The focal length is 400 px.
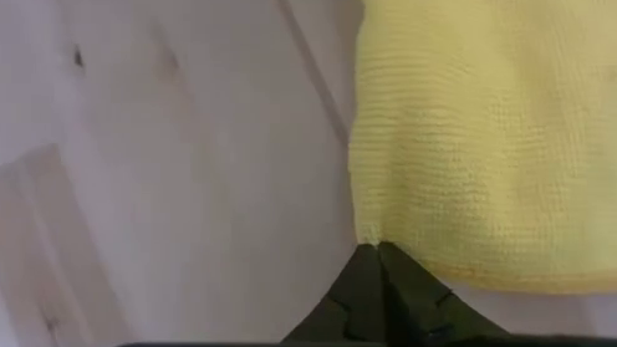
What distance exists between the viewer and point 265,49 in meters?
0.140

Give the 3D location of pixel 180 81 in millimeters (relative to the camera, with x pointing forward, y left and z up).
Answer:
(144, 44, 32)

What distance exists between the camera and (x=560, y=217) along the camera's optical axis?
0.098 metres

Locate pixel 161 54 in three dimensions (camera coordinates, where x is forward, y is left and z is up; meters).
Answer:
(0.146, 0.051, 0.042)

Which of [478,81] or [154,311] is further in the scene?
[154,311]

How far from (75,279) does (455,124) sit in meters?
0.133

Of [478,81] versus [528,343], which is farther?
[478,81]

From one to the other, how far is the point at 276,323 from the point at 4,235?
4.03 inches

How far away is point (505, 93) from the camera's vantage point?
104mm

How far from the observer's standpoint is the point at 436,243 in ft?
0.333

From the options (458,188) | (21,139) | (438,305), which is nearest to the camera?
(438,305)

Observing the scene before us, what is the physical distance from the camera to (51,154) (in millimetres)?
148

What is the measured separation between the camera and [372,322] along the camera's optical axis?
6.4cm

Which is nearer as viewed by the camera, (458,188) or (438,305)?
(438,305)

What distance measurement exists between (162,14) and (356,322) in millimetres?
131

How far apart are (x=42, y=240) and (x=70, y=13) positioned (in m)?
0.082

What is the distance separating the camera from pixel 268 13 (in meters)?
0.142

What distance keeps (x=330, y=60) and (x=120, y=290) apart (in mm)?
105

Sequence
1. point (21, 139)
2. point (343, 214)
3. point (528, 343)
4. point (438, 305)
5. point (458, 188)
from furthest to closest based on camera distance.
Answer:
point (21, 139), point (343, 214), point (458, 188), point (438, 305), point (528, 343)

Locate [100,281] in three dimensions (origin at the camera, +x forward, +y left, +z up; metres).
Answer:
(0.140, 0.071, -0.037)

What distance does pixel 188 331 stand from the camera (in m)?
0.133

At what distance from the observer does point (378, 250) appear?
0.100 m

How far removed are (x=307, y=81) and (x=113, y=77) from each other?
0.069 meters
